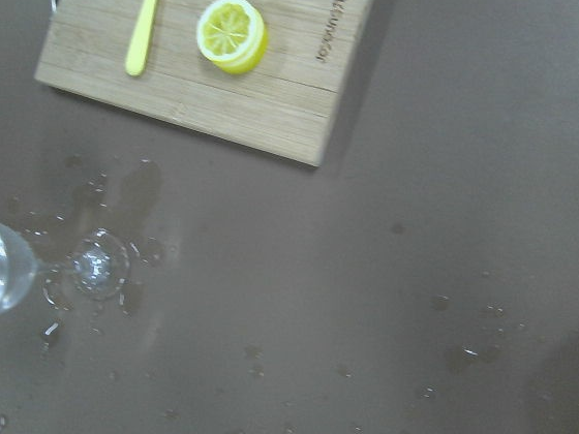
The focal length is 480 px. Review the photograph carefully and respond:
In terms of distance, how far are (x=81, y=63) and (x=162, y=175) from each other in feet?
0.489

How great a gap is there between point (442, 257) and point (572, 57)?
184 mm

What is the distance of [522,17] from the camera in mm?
379

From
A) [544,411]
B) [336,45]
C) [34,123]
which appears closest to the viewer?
[544,411]

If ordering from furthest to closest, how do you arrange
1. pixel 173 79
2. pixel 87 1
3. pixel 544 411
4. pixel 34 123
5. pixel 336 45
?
1. pixel 34 123
2. pixel 87 1
3. pixel 173 79
4. pixel 336 45
5. pixel 544 411

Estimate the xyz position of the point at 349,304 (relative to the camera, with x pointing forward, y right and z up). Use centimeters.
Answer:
(40.6, 5.1, -7.4)

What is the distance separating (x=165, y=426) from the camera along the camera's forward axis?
452mm

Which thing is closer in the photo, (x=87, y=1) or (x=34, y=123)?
(x=87, y=1)

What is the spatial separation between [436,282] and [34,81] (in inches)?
18.78

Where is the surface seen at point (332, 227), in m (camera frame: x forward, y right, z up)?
(0.415, 0.037, -0.009)

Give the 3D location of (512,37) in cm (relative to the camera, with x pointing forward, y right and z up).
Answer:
(38.0, 17.9, 14.4)

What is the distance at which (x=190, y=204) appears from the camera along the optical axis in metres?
0.462

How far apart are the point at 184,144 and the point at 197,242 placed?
97 millimetres

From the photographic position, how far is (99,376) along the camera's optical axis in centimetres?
47.9

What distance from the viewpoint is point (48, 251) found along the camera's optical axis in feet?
1.681

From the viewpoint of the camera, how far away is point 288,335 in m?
0.420

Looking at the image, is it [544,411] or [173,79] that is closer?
[544,411]

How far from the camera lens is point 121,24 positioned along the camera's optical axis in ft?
1.584

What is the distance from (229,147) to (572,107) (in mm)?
290

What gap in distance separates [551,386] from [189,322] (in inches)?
12.11

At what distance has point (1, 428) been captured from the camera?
514mm

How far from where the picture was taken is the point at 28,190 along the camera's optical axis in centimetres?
52.7
